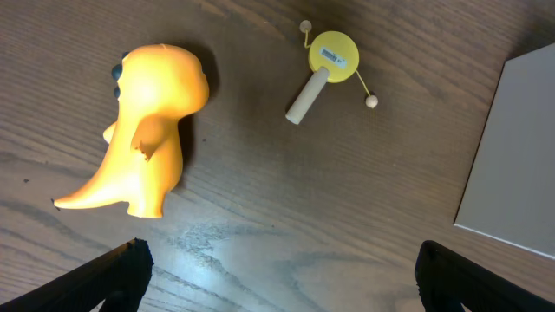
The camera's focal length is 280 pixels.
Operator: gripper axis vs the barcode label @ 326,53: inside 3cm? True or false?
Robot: False
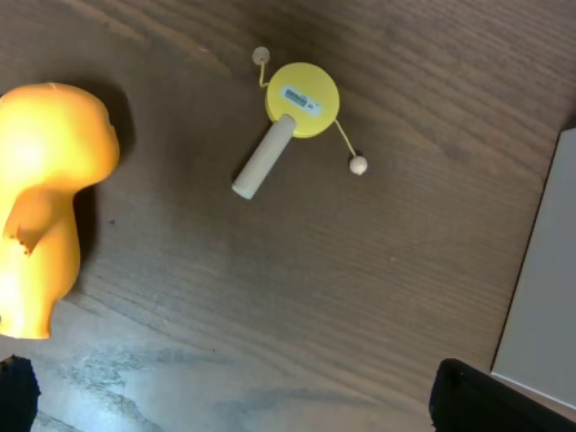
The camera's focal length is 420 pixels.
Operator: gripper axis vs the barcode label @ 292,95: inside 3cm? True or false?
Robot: False
